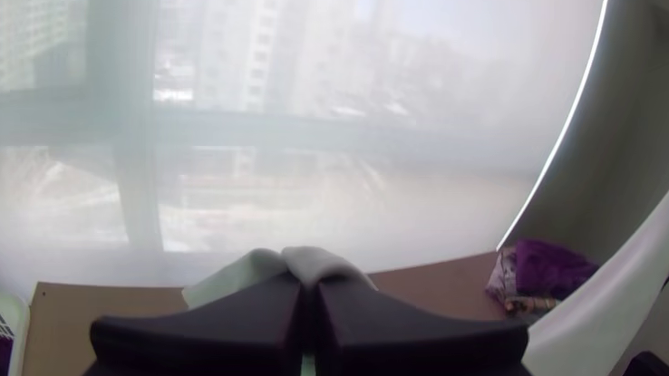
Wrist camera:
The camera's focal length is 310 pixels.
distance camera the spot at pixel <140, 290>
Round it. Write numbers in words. forty-four centimetres
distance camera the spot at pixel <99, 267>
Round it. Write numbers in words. sixty-two centimetres
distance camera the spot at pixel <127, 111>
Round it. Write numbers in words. forty-seven centimetres
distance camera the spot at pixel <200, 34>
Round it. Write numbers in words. forty-five centimetres
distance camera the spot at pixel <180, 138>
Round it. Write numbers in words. fifty-five centimetres
